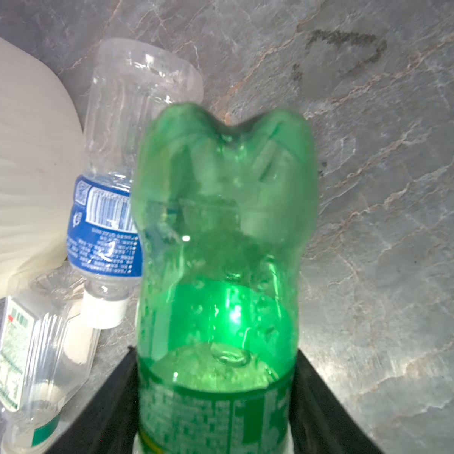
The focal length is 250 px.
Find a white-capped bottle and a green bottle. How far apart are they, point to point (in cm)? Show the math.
White-capped bottle: at (143, 79), depth ≈ 13.2 cm
Green bottle: at (229, 417), depth ≈ 6.7 cm
Offset in the image plane ≈ 12.3 cm
Depth offset = 13.2 - 6.7 = 6.5 cm
Straight-line distance = sqrt(offset in the image plane^2 + depth offset^2) = sqrt(12.3^2 + 6.5^2) = 13.9 cm
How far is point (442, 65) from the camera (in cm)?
13.0
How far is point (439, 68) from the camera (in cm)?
13.0
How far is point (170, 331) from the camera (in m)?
0.073
